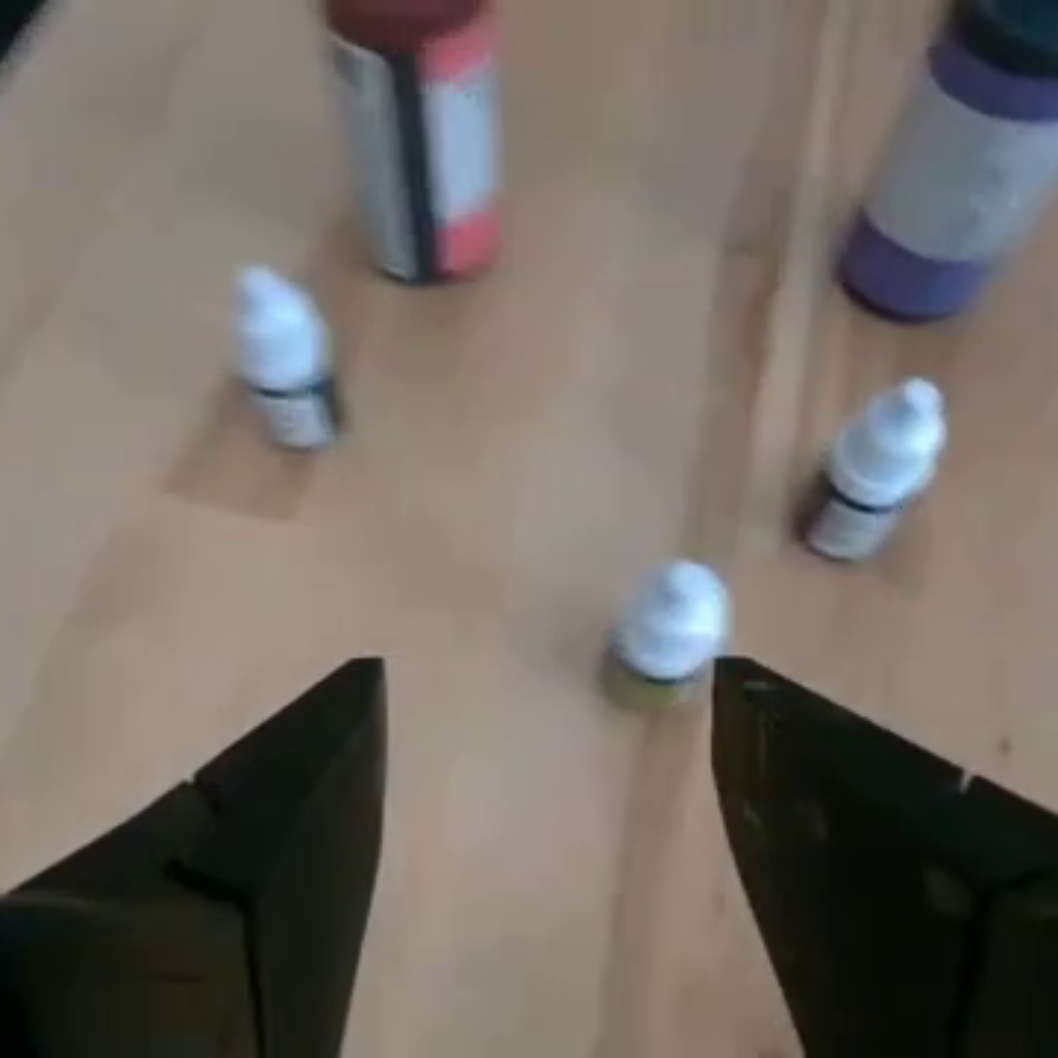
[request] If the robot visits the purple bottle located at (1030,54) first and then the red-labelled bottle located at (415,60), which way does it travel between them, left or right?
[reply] left
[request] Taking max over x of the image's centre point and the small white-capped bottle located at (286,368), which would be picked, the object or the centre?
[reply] the centre
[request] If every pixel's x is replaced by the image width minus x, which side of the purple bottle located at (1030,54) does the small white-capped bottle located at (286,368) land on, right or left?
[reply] right
